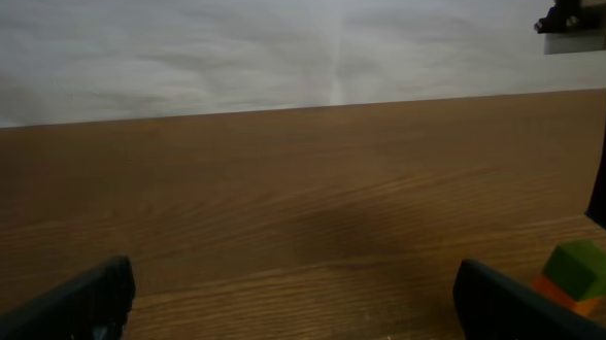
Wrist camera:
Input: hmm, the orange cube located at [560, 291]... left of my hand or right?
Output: Right.
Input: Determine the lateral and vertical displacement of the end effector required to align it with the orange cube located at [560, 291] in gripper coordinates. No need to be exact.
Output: Right: 18 centimeters, down: 11 centimeters.
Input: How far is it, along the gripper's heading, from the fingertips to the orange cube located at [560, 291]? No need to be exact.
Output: 10 centimeters.
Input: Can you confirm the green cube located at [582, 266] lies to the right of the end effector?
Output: Yep.
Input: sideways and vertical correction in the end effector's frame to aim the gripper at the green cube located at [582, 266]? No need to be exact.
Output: Right: 18 centimeters, down: 8 centimeters.
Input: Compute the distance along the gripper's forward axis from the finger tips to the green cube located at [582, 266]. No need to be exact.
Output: 10 centimeters.
